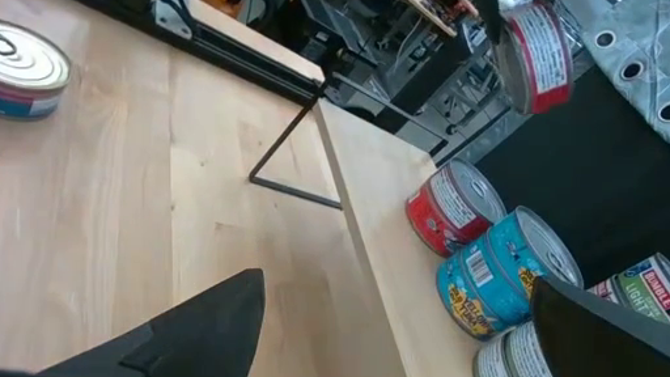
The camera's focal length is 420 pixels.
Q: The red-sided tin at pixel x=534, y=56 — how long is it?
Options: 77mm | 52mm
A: 77mm
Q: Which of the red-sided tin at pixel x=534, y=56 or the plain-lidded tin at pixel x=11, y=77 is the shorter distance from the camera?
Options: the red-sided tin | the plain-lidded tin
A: the red-sided tin
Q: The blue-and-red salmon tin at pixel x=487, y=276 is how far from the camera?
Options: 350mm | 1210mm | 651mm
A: 350mm
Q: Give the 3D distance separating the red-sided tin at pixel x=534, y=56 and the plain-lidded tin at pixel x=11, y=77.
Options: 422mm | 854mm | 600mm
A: 422mm
